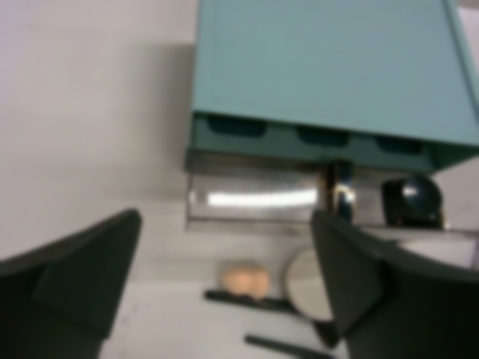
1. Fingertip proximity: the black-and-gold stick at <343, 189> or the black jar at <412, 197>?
The black-and-gold stick
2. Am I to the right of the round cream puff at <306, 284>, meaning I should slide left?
No
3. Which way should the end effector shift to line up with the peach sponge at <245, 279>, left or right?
Right
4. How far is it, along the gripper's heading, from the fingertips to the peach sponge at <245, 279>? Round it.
5 centimeters
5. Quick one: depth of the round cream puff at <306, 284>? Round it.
37 centimeters
